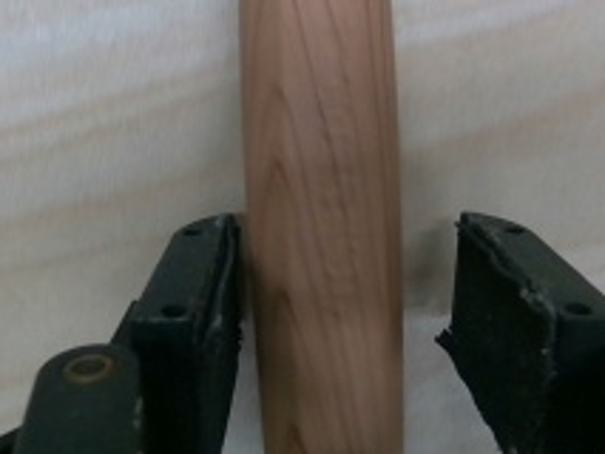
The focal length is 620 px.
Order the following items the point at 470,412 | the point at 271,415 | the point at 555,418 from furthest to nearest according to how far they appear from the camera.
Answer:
1. the point at 470,412
2. the point at 271,415
3. the point at 555,418

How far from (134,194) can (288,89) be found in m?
0.039

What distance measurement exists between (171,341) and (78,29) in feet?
0.196

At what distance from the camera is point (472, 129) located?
4.25 inches

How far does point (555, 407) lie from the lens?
0.229 feet

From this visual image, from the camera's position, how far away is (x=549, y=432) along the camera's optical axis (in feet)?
0.233

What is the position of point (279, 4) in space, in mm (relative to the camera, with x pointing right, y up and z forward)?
(-3, 29, 79)

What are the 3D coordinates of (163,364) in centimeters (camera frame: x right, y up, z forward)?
(-1.5, -1.5, 6.7)

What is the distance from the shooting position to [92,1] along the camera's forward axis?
9.9 centimetres

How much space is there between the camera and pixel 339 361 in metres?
0.086

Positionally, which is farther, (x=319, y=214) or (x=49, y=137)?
(x=49, y=137)

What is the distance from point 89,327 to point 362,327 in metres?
0.053

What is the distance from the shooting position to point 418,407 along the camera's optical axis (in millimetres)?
119

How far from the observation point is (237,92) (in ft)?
0.339

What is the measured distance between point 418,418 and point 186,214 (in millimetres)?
59

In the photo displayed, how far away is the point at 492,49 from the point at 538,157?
0.82 inches

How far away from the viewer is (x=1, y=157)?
103 mm

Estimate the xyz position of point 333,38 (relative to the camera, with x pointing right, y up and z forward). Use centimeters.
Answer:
(0.4, 2.5, 8.0)

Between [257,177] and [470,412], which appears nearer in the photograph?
[257,177]

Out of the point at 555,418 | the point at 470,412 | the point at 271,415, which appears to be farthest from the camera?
the point at 470,412

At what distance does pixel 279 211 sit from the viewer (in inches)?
3.28

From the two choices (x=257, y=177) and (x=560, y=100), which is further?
(x=560, y=100)

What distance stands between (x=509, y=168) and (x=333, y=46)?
0.046 meters
